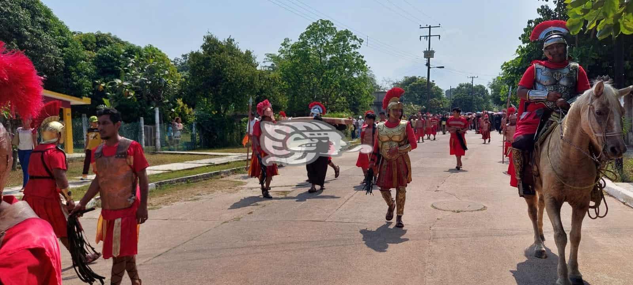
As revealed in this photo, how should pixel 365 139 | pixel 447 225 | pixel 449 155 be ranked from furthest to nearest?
pixel 449 155 > pixel 365 139 > pixel 447 225

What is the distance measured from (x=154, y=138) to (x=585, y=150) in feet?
69.0

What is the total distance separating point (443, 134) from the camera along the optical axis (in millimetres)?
39125

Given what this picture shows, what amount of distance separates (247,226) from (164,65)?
2190cm

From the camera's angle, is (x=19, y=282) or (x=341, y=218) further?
(x=341, y=218)

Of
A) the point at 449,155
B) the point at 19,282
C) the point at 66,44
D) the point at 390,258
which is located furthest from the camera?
the point at 66,44

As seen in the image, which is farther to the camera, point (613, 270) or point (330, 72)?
point (330, 72)

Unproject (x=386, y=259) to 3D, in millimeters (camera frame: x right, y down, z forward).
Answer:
(801, 1331, 5188)

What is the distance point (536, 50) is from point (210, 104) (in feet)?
55.8

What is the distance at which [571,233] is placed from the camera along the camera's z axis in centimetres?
445

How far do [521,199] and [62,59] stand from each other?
25.1 m

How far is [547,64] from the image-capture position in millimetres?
5285

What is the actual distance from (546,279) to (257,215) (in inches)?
180

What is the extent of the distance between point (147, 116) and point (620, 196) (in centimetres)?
2320

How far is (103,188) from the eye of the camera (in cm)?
419

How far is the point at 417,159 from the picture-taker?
17219mm

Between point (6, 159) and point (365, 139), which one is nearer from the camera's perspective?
point (6, 159)

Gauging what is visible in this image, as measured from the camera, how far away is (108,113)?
4.23 metres

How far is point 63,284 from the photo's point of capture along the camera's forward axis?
4.74 meters

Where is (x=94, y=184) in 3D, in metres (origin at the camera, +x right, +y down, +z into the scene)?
(-2.10, 0.39, 4.29)

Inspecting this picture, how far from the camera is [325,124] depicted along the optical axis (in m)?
12.5

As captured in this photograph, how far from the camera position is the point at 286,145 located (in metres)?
15.4

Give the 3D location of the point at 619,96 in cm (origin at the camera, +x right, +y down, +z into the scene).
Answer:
(256, -39, 385)
